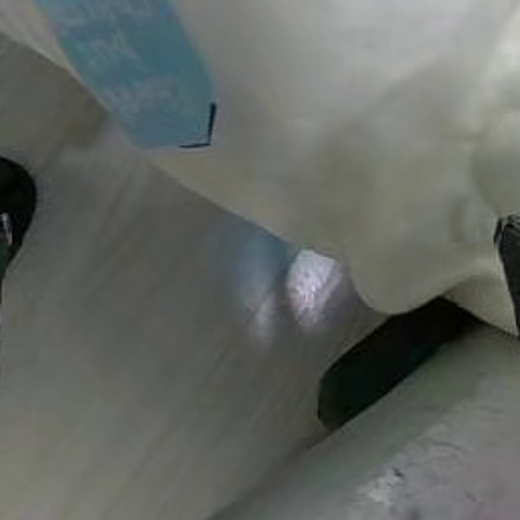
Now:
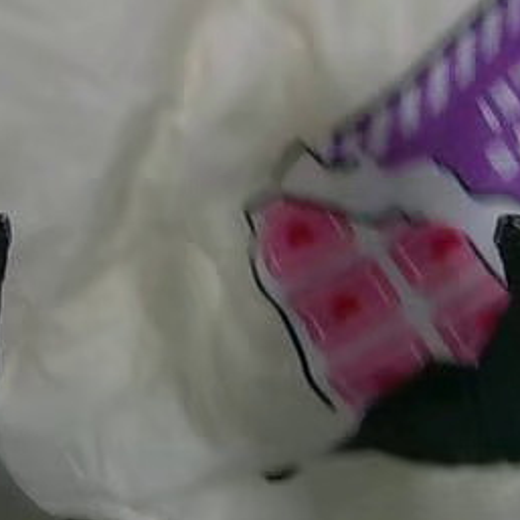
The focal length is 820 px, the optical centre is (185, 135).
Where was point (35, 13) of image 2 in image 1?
out of view
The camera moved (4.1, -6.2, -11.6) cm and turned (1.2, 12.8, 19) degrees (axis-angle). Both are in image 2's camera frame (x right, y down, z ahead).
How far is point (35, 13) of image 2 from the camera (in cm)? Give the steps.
In image 1: out of view, so can't triangulate
Depth: about 26.5 cm
